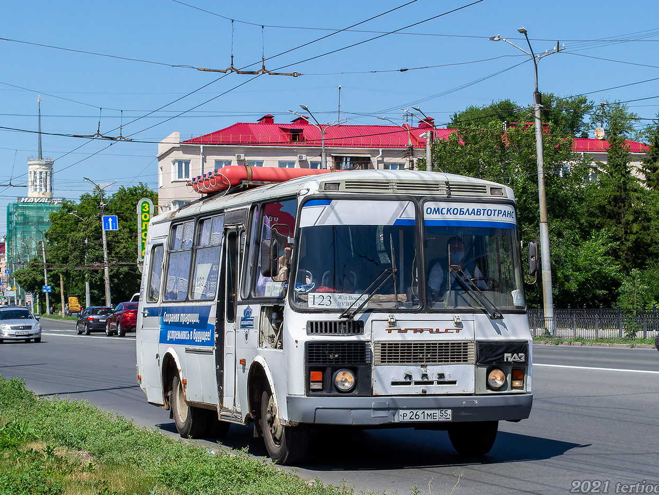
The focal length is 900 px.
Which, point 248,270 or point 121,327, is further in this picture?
point 121,327

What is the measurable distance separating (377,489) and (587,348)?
78.4ft

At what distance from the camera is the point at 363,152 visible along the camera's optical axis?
79412 millimetres

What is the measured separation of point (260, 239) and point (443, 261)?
198 cm

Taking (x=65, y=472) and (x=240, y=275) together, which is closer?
(x=65, y=472)

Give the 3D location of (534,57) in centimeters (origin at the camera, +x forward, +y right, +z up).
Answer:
(3324, 755, 700)

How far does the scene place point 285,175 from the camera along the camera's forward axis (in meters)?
10.9

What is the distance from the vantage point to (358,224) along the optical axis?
8.36 m

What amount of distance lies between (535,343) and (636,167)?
40.4 m

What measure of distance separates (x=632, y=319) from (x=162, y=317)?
24.4 meters

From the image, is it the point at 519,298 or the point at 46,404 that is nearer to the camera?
the point at 519,298

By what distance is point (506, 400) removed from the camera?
8.28 m

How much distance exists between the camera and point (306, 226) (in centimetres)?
835

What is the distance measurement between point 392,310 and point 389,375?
1.91 feet

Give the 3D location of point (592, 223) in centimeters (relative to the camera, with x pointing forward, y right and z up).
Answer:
(6104, 1782, 162)

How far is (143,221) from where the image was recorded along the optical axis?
147 ft

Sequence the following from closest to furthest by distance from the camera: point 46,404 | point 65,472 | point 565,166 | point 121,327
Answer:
point 65,472 < point 46,404 < point 121,327 < point 565,166

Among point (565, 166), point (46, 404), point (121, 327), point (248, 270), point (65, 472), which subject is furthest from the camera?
point (565, 166)

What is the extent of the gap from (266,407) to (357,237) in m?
1.90

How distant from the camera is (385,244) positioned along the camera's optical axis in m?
8.35

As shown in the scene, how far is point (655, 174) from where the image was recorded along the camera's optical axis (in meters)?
71.1

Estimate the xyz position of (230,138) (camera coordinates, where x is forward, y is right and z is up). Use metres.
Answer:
(77.84, -8.54, 9.38)

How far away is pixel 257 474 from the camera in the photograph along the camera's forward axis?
712cm
